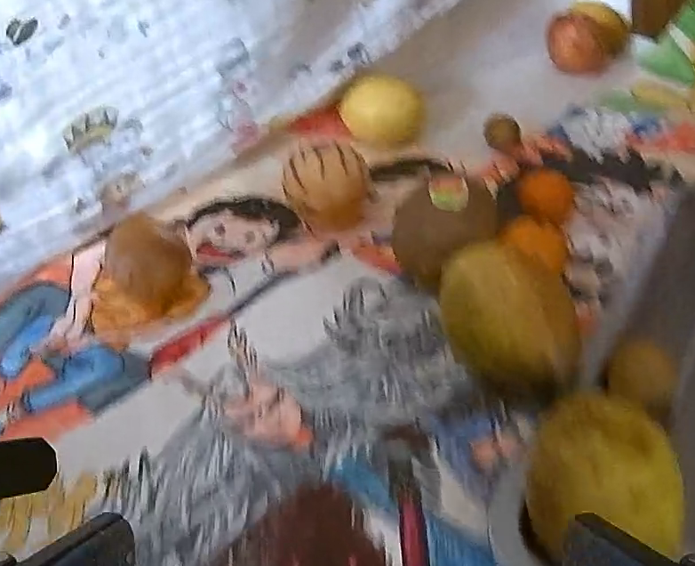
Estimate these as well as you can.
[request] How much extra distance from the camera does the spot at pixel (237, 155) have compared with the spot at pixel (511, 284)? Report lengths in inches.
[reply] Approximately 8.5 in.
[request] How much extra distance from the camera does the spot at pixel (120, 176) have compared with the spot at pixel (187, 341)? Report lengths in inches.
[reply] Approximately 2.1 in.
[request] Which is closer to the camera if you compare the spot at pixel (325, 315) and the spot at pixel (329, 109)?
[reply] The spot at pixel (325, 315).
[request] Tell me how far it is between the spot at pixel (176, 322) and the spot at pixel (237, 155). Report lengths in inches.
[reply] Approximately 6.8 in.
